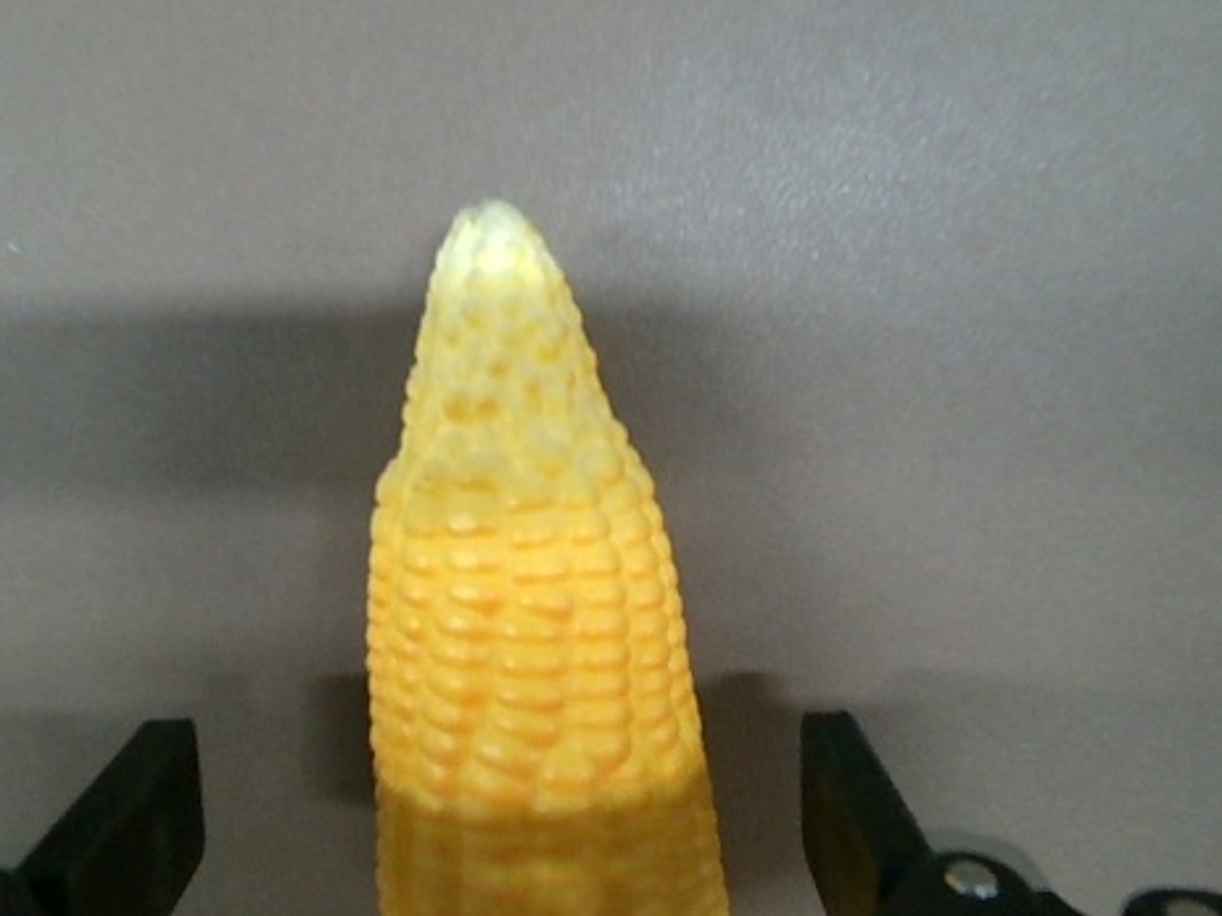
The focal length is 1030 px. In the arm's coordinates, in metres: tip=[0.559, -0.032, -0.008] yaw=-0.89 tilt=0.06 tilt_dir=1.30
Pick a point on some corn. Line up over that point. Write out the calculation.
Corn: at (531, 642)
Going straight down, the gripper lands at: (504, 732)
Offset right in the picture ≈ 0.007 m
Offset up in the picture ≈ 0.028 m
Picture right, in the arm's axes = (cos(yaw), sin(yaw)) = (cos(-0.89), sin(-0.89)) = (0.629, -0.777)
Picture up, in the arm's axes = (-sin(yaw), cos(yaw)) = (0.777, 0.629)
Move = offset right * picture right + offset up * picture up = 0.007 * (0.629, -0.777) + 0.028 * (0.777, 0.629) = (0.026, 0.012) m
Goal = tip + move = (0.559, -0.032) + (0.026, 0.012) = (0.585, -0.020) m
Length of the move = sqrt(0.026^2 + 0.012^2) = 0.029 m
Lined up already (within 0.02 m)? 0.029 >= 0.02, so no
